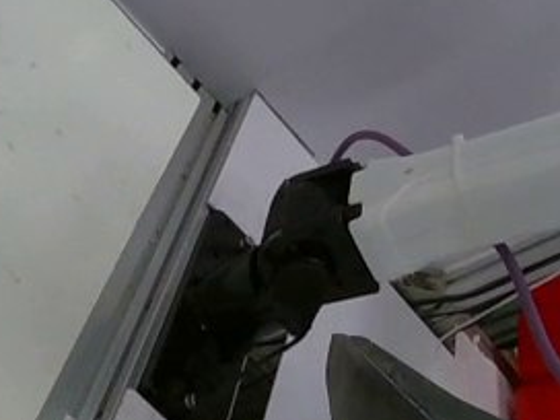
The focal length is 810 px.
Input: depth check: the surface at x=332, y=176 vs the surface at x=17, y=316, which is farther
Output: the surface at x=332, y=176
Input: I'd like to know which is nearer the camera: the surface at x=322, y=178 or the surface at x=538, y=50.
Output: the surface at x=322, y=178
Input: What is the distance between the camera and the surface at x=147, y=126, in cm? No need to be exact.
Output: 65 cm
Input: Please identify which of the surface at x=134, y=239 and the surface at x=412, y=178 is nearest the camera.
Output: the surface at x=412, y=178
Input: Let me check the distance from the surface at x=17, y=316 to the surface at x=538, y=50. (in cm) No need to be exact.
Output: 52 cm
